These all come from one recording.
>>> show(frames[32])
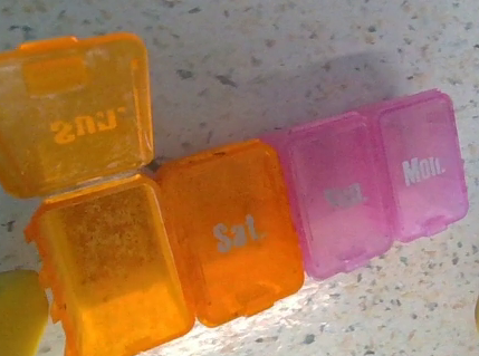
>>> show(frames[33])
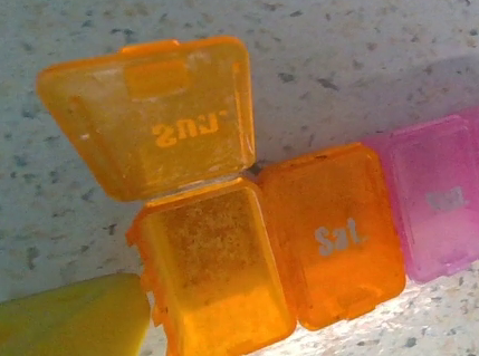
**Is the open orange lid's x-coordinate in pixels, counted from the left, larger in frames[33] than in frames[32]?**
Yes.

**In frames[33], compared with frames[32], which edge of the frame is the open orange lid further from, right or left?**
Left.

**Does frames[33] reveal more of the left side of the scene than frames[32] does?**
Yes.

